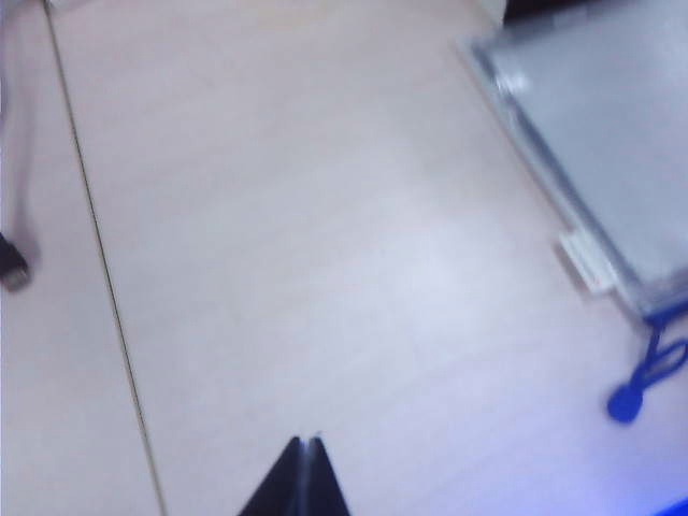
Prompt: How much lateral travel brings the tool tip in line with the bag at (602,140)?
(a) right: 17.4 cm
(b) left: 17.4 cm
Response: a

Prompt: How far does the camera sit from the bag at (602,140)?
(a) 64.8 cm
(b) 33.0 cm
Response: b

